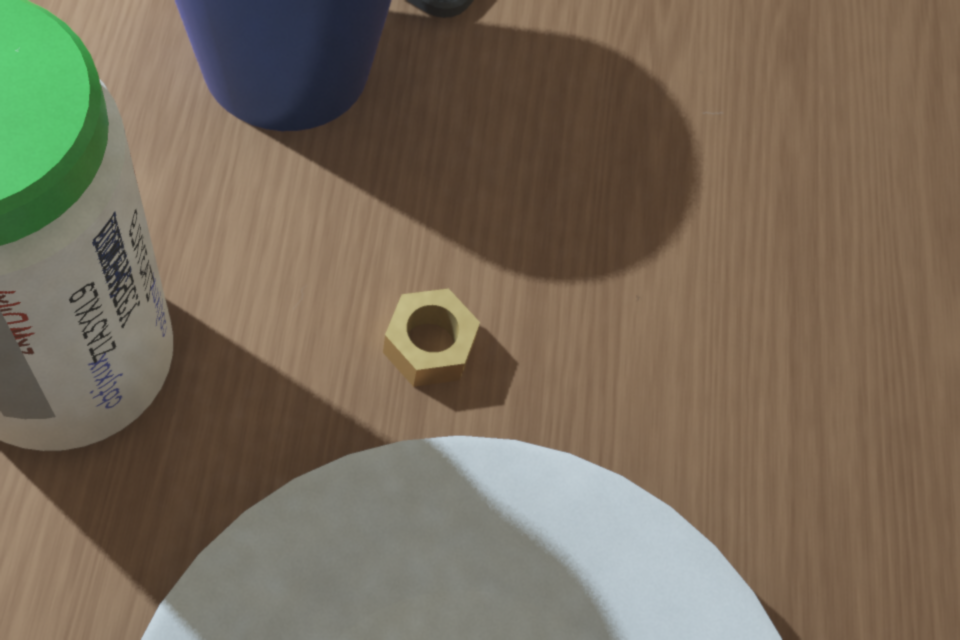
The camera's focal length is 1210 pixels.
How far does the camera sit from the nut located at (440, 315)? around 14.9 in
Could you tell me how far apart the nut located at (440, 315) and the point at (340, 610) really are? around 3.8 in
What's the camera depth reading for the point at (437, 463)? around 13.5 in
Estimate, in the real 3D scene, the distance from the point at (437, 463) to the point at (369, 482). around 0.8 in
What is the Euclidean distance between the point at (597, 580) and the point at (355, 491)? around 2.9 in
Would you say the point at (597, 580) sits under 20 in away from the camera? True or false? true
What depth would a depth sensor at the camera report for the point at (450, 571)? around 13.6 in
